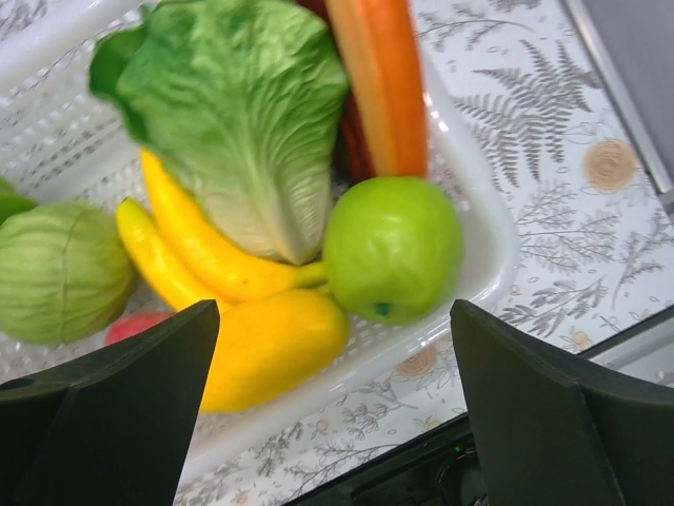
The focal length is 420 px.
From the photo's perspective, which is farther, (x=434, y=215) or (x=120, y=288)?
(x=120, y=288)

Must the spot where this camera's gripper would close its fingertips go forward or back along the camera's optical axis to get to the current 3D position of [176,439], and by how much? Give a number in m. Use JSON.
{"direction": "back", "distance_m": 0.039}

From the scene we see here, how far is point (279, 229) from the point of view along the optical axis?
0.253 metres

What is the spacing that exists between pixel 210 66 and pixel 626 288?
1.120 feet

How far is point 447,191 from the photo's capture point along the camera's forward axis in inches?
9.87

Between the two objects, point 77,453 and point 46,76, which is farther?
point 46,76

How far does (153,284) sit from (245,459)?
17.4 centimetres

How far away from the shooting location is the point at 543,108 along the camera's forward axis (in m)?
0.322

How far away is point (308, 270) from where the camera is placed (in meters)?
0.275

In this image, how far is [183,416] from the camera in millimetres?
116

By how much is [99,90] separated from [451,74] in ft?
0.808

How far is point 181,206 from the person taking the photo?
263 mm

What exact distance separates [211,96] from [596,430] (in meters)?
0.212

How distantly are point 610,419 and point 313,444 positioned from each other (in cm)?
31.9

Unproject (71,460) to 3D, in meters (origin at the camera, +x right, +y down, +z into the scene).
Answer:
(-0.044, 0.034, 0.068)

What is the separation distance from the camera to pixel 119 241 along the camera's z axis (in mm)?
281

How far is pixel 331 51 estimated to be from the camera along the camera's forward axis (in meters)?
0.213

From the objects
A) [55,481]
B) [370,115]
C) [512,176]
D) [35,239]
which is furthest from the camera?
[512,176]

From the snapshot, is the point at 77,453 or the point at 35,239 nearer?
the point at 77,453

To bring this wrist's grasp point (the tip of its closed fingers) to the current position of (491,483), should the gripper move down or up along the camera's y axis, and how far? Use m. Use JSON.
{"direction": "down", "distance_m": 0.042}

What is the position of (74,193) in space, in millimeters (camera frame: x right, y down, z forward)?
(-215, -52, 335)

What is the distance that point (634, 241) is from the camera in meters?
0.326

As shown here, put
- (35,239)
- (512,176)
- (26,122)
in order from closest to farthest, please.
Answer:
(35,239), (26,122), (512,176)

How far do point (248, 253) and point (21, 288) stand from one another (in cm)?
13.1

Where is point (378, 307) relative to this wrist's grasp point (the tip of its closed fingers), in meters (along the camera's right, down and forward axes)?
(0.022, 0.006, 0.063)

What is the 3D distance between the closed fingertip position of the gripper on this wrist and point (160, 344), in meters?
0.064

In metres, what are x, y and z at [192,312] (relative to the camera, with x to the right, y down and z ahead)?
(-0.044, 0.017, 0.127)
